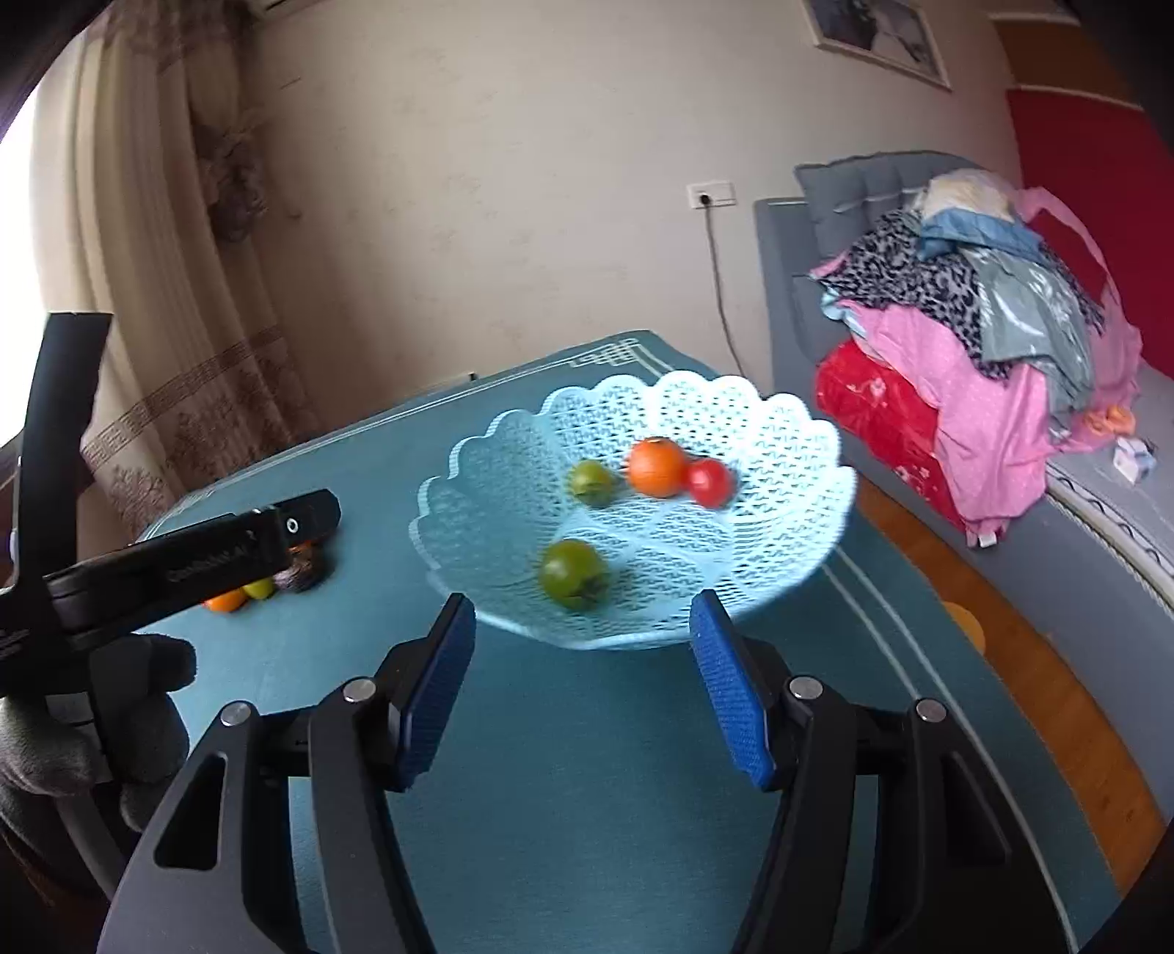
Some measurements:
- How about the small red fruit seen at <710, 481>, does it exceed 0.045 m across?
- No.
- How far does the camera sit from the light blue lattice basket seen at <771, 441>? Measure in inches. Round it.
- 10 in.
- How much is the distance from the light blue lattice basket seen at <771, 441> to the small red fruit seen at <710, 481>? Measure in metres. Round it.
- 0.05 m.
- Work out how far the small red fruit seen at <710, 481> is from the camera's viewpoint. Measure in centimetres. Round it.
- 25 cm.
